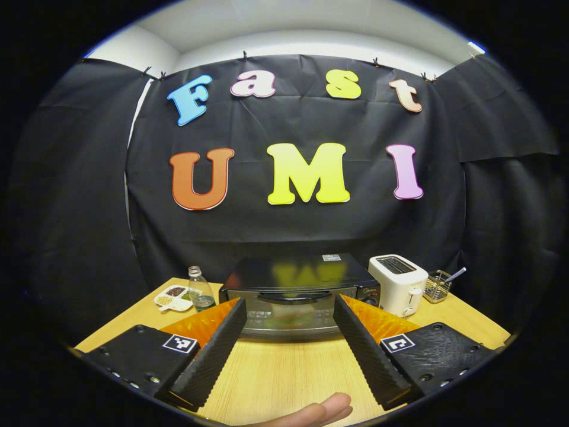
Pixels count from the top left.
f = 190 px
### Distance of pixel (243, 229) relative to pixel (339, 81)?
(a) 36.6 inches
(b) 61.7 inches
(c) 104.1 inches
a

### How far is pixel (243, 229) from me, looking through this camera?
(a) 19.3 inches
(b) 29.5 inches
b

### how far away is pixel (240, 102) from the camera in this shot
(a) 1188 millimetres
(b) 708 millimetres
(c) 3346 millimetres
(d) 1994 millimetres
b

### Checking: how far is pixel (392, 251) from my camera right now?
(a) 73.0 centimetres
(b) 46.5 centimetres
a

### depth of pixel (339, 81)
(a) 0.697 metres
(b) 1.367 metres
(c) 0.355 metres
a

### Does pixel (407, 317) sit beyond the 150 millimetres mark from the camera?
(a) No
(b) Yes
b

